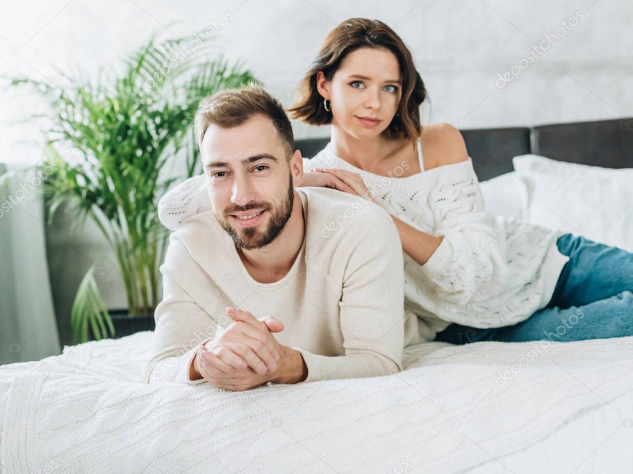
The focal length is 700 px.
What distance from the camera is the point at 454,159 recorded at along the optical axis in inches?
71.4

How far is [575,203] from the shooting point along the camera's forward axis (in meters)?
2.23

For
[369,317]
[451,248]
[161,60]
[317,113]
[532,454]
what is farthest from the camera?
[161,60]

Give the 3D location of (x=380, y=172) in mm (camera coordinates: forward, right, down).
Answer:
(1836, 169, -170)

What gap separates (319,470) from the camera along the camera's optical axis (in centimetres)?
102

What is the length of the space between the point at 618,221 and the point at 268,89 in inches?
59.5

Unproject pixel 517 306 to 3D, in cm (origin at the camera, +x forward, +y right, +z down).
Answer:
(172, 50, 17)

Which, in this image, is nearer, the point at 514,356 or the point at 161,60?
the point at 514,356

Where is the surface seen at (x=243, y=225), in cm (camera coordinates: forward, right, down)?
(139, -14, -2)

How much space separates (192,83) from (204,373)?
180 centimetres

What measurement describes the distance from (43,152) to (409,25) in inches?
61.9

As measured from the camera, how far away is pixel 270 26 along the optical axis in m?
2.95

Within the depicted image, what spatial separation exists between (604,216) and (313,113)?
0.98 metres

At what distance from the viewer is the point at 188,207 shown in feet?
5.09

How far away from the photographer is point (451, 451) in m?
1.03

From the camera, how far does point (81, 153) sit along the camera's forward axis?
2977 mm

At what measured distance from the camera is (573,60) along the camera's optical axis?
273 cm

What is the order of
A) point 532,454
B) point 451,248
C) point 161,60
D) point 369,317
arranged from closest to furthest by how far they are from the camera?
point 532,454 → point 369,317 → point 451,248 → point 161,60

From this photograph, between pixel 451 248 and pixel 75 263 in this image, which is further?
pixel 75 263

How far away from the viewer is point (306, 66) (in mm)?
2925

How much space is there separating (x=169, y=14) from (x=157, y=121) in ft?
1.95

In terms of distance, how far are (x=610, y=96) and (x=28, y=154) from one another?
2.34m

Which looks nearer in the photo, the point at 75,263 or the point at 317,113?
the point at 317,113
